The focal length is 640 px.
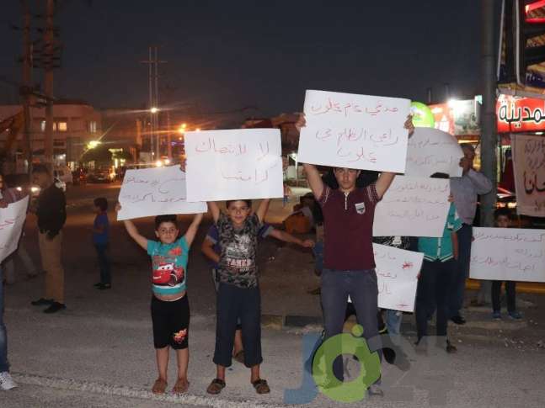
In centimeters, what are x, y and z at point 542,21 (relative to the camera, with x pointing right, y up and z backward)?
(312, 211, -737)

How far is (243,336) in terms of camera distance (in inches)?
195

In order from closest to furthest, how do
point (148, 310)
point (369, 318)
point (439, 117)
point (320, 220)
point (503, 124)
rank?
point (369, 318), point (320, 220), point (148, 310), point (503, 124), point (439, 117)

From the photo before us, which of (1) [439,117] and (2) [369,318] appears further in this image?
(1) [439,117]

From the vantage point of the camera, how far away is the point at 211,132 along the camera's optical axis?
4.96 m

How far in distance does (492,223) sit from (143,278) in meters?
5.58

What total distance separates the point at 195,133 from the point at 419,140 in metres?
2.65

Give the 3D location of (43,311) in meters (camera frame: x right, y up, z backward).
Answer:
(-2.82, -1.33, -7.79)

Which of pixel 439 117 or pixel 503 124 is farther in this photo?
pixel 439 117

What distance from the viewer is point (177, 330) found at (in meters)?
4.94

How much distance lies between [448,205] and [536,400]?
75.4 inches

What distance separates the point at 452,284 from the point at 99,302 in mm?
4711

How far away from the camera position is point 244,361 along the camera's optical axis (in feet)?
16.7

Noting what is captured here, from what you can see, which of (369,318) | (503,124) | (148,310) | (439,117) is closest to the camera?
(369,318)

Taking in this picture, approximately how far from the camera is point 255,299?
4.91 meters

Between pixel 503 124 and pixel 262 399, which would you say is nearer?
pixel 262 399

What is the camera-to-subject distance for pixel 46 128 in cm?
3108

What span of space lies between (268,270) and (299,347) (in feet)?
14.7

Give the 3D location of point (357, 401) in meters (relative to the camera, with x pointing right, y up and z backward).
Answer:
(0.64, -1.48, -4.76)

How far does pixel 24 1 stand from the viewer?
3510 centimetres

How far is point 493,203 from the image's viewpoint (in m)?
7.64

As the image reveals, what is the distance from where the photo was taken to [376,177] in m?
5.88

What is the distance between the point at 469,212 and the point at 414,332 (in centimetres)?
143
